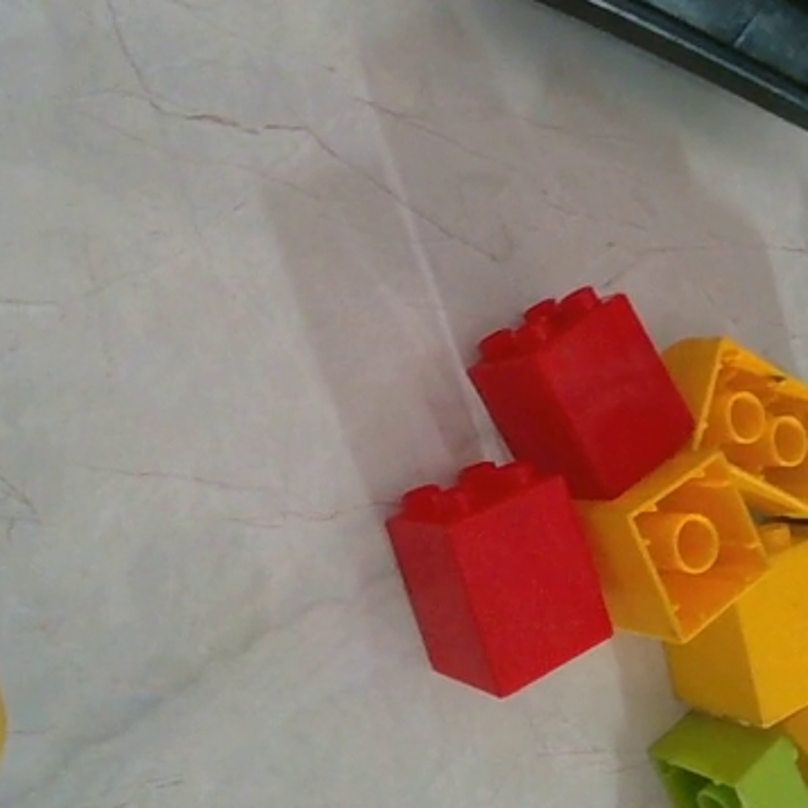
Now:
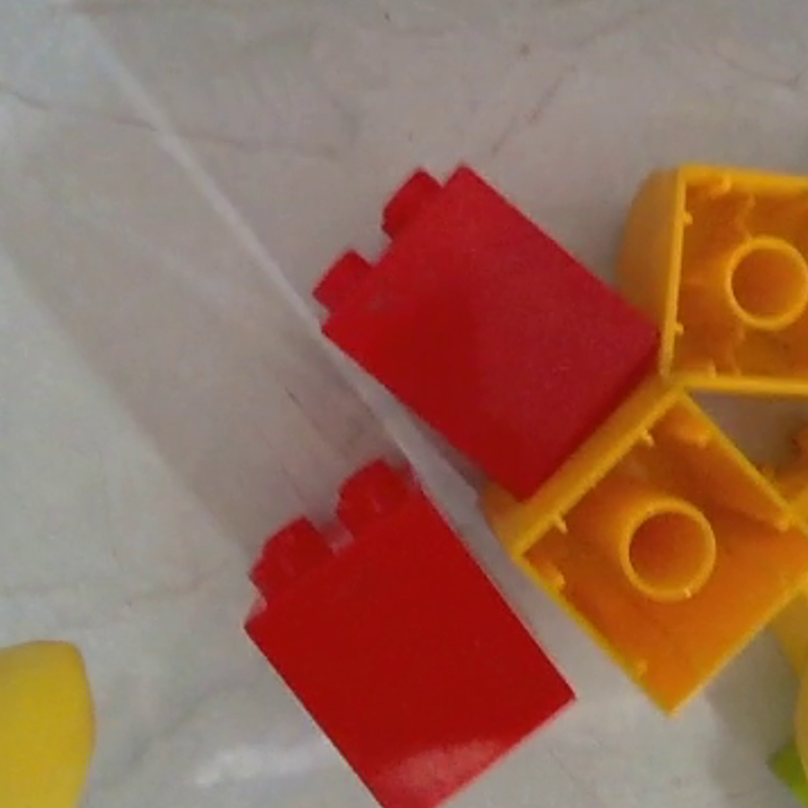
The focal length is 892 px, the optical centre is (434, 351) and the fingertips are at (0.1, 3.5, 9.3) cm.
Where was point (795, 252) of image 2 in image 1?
[760, 406]
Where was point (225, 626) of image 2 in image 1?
[344, 553]
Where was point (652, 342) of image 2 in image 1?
[691, 429]
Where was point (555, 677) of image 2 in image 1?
[606, 617]
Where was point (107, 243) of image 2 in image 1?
[346, 258]
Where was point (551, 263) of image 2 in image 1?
[653, 367]
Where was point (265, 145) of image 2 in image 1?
[459, 238]
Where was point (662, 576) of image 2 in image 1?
[689, 558]
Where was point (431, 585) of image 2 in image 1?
[554, 534]
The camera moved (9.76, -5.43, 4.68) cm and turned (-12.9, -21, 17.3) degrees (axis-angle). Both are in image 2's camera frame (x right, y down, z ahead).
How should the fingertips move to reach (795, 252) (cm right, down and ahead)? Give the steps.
Match in image 1: (760, 406)
Lens distortion: small
With the camera's turn undone = (760, 406) rotated by (12.9, 21, -17.3) degrees = (1192, 5)
Disparity in x = 1192 - 795 = 397 px
Pixels from centre = 1192 - 434 = 758 px
Depth = (focal length * move right - pixels from centre * move ahead) / disparity = (892 * 9.76 - 758 * 4.68) / 397 = (8705.92 - 3547.44) / 397 = 5158.48 / 397 = 13.0 cm
Right of the camera = (x - centre x) * depth / focal length = (795 - 434) * 13.0 / 892 = 5.3 cm
Down from the camera = (y - centre y) * depth / focal length = (252 - 351) * 13.0 / 892 = -1.4 cm
From the fingertips = (right, down, depth) - fingertips = (5.3, -1.4, 13.0) - (0.1, 3.5, 9.3) = (5.2, -4.9, 3.7) cm
If I closed now, would that point be between the fingertips? no
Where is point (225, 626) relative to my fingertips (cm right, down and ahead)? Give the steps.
Match in image 1: (344, 553)
Lens distortion: small
With the camera's turn undone = (344, 553) rotated by (12.9, 21, -17.3) degrees = (707, 321)
Disparity in x = 707 - 225 = 482 px
Pixels from centre = 707 - 434 = 273 px
Depth = (focal length * move right - pixels from centre * move ahead) / disparity = (892 * 9.76 - 273 * 4.68) / 482 = (8705.92 - 1277.64) / 482 = 7428.28 / 482 = 15.4 cm
Right of the camera = (x - centre x) * depth / focal length = (225 - 434) * 15.4 / 892 = -3.6 cm
Down from the camera = (y - centre y) * depth / focal length = (626 - 351) * 15.4 / 892 = 4.7 cm
From the fingertips = (right, down, depth) - fingertips = (-3.6, 4.7, 15.4) - (0.1, 3.5, 9.3) = (-3.7, 1.2, 6.1) cm
If I closed now, would that point be between the fingertips? no
